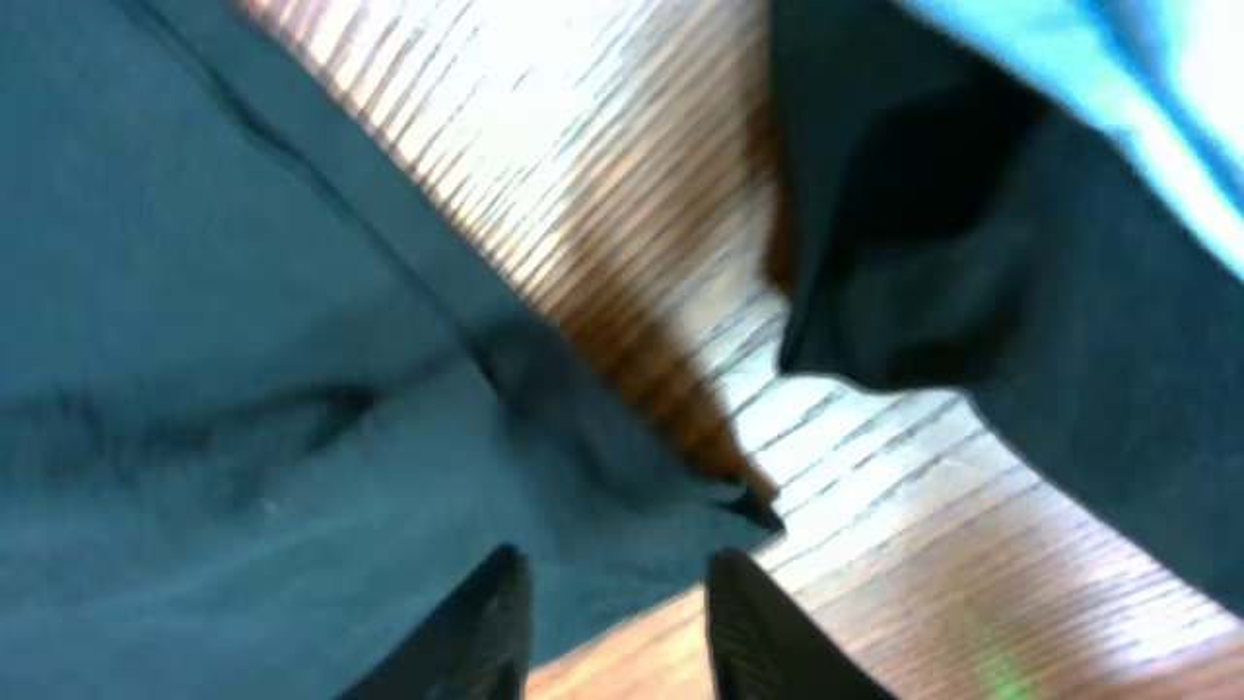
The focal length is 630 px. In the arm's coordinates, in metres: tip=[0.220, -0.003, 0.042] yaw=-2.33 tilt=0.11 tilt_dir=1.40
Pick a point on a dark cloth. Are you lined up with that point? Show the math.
Dark cloth: pixel (304, 419)
Where the gripper would land: (639, 395)
Offset right in the image ≈ -0.080 m
Offset up in the image ≈ -0.011 m
Image right, in the arm's axes = (cos(yaw), sin(yaw)) = (cos(-2.33), sin(-2.33)) = (-0.688, -0.725)
Image up, in the arm's axes = (-sin(yaw), cos(yaw)) = (0.725, -0.688)
Move = offset right × image right + offset up × image up = -0.080 × (-0.688, -0.725) + (-0.011) × (0.725, -0.688) = (0.047, 0.066) m
Target = tip + move = (0.220, -0.003) + (0.047, 0.066) = (0.267, 0.063) m
Distance to move = √(0.047² + 0.066²) = 0.081 m
Lined up (within 0.02 m)? 0.081 ≥ 0.02, so no
